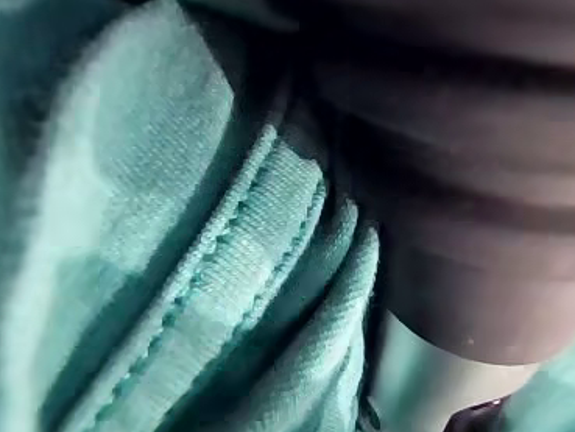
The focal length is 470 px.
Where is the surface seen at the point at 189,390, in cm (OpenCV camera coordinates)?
(-1.3, 2.3, 6.1)

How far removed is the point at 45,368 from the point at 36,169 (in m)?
0.03

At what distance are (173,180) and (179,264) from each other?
1.1 centimetres

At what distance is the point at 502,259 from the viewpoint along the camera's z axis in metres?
0.06

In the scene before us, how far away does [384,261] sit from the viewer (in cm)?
6.6

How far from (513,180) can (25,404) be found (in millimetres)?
65

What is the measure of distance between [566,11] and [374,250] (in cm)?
3.6

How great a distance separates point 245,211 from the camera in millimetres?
61

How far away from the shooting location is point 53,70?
2.35 inches

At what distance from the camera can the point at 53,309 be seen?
0.06 meters

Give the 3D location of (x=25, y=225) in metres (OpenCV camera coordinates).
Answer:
(-0.032, 0.001, 0.057)

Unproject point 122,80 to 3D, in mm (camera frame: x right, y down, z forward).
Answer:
(-21, -17, 60)

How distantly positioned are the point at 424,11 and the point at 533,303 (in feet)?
0.14

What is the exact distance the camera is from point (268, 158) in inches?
2.44

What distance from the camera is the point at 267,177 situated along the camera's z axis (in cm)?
6.1

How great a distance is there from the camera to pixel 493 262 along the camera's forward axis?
64 millimetres

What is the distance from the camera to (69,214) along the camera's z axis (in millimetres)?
58
